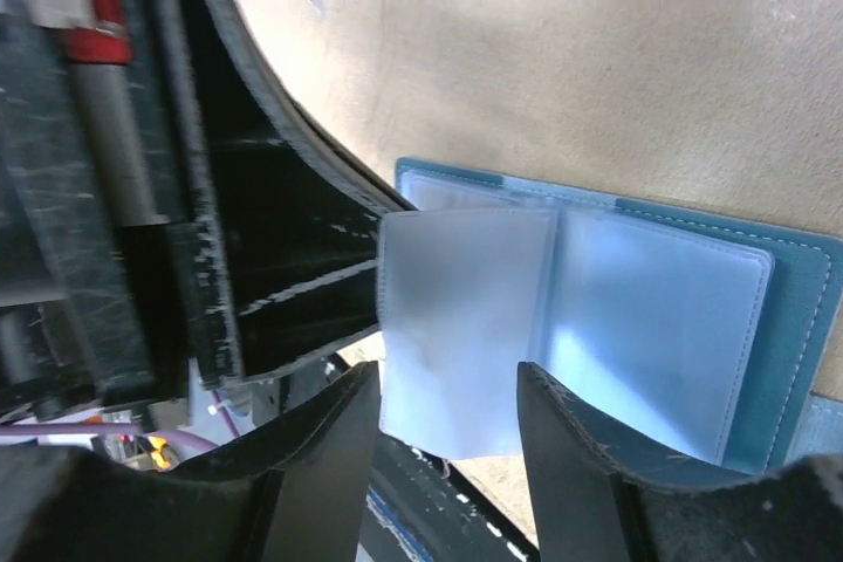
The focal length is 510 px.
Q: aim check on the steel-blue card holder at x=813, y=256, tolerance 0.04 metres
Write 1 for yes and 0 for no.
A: 0
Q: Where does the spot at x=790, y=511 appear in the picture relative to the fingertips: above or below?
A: In the picture, the spot at x=790, y=511 is below the fingertips.
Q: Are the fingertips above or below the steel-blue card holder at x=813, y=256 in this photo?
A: In the photo, the fingertips are below the steel-blue card holder at x=813, y=256.
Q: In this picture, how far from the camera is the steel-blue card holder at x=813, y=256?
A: I'd say 0.114 metres.
